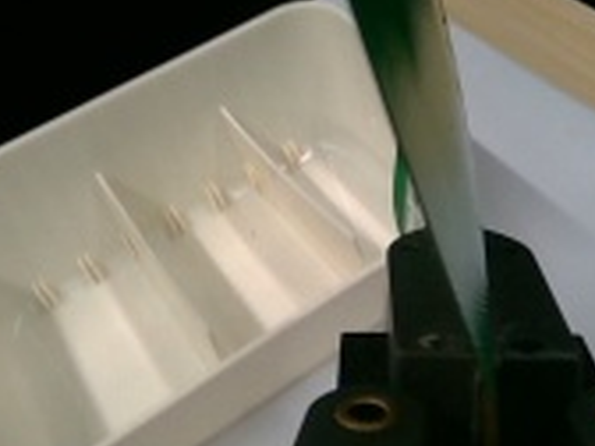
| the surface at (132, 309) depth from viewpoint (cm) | 40.0 |
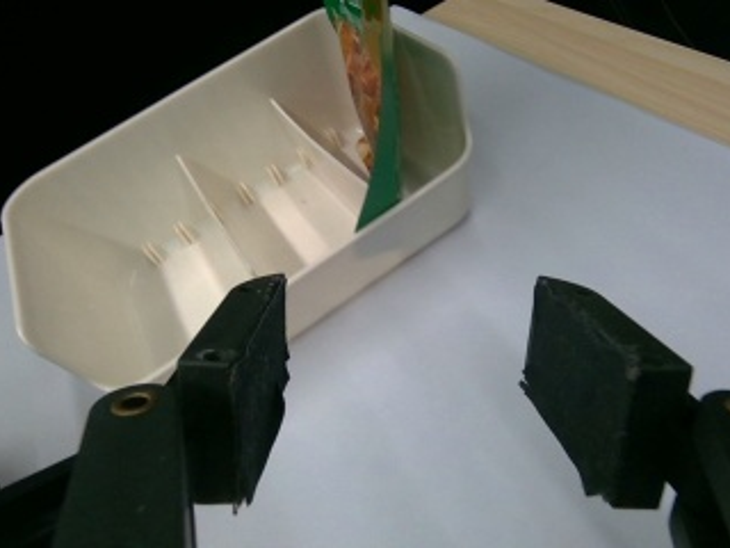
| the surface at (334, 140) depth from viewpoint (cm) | 36.1 |
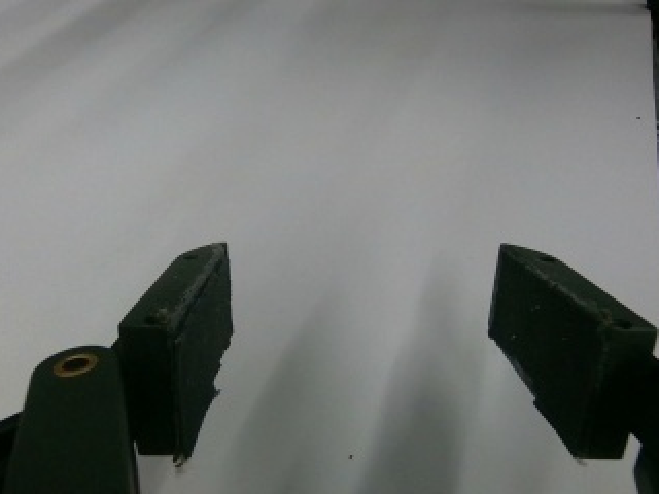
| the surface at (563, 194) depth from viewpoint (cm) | 16.8 |
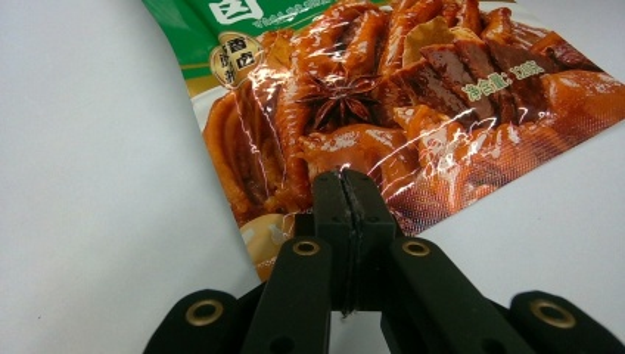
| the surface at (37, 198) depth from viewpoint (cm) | 12.4 |
